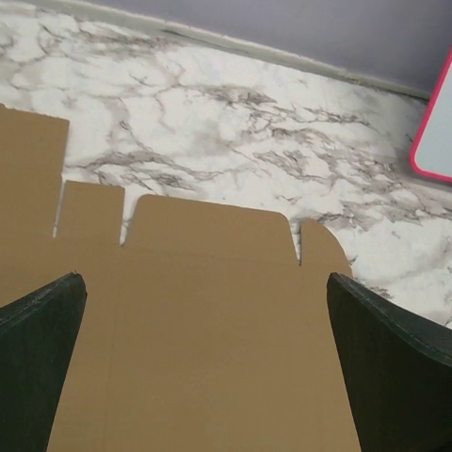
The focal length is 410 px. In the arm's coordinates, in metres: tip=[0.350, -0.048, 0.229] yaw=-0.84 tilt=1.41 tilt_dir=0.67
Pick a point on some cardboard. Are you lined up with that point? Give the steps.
Cardboard: pixel (204, 372)
Spot straight below the gripper: (130, 383)
Offset right in the image ≈ 0.061 m
Offset up in the image ≈ 0.011 m
Image right, in the arm's axes = (cos(yaw), sin(yaw)) = (cos(-0.84), sin(-0.84)) = (0.667, -0.745)
Image up, in the arm's axes = (-sin(yaw), cos(yaw)) = (0.745, 0.667)
Move = offset right * image right + offset up * image up = 0.061 * (0.667, -0.745) + 0.011 * (0.745, 0.667) = (0.049, -0.038) m
Target = tip + move = (0.350, -0.048) + (0.049, -0.038) = (0.399, -0.086) m
Length of the move = sqrt(0.049^2 + (-0.038)^2) = 0.062 m
Lined up (within 0.02 m)? 0.062 >= 0.02, so no
